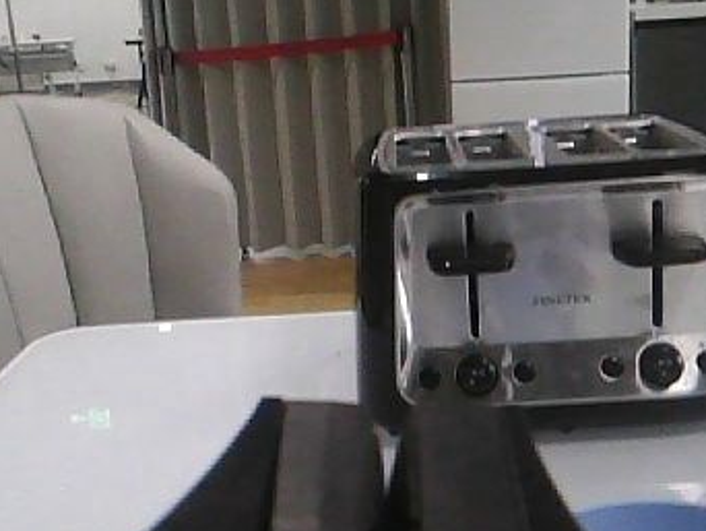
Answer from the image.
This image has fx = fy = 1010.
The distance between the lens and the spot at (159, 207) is 56.9 inches.
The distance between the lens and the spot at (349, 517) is 3.7 inches.
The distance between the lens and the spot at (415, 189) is 23.7 inches.
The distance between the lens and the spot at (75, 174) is 55.0 inches.
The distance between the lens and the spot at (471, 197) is 23.7 inches.
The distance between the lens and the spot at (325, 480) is 4.0 inches.
